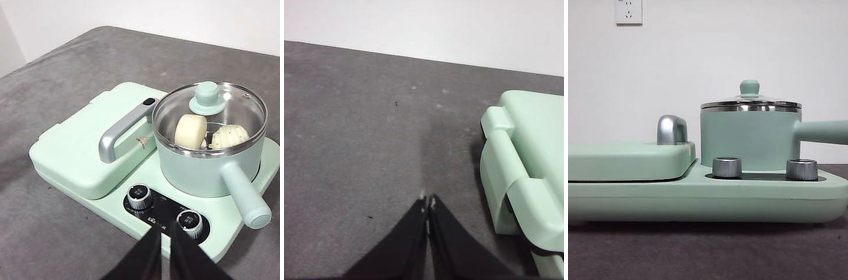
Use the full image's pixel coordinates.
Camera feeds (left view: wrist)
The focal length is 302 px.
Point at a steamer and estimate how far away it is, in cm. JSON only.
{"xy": [209, 144], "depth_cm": 45.2}
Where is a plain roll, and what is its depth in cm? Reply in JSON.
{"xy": [191, 131], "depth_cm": 43.5}
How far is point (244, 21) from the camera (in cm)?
80.5
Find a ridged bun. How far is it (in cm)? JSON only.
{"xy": [232, 137], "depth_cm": 41.5}
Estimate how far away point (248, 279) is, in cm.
39.4
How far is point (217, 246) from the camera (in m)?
0.373
